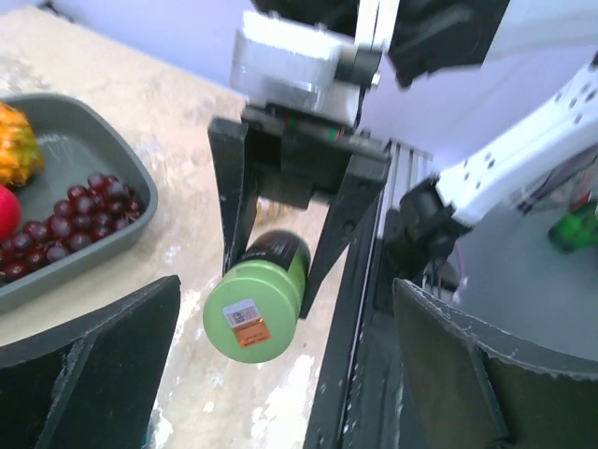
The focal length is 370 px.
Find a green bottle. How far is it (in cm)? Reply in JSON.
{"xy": [574, 233], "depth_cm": 69.4}
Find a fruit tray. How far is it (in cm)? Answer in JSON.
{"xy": [79, 145], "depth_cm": 50.9}
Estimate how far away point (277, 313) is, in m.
0.188
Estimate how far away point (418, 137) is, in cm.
73.5
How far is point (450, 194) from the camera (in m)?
0.436
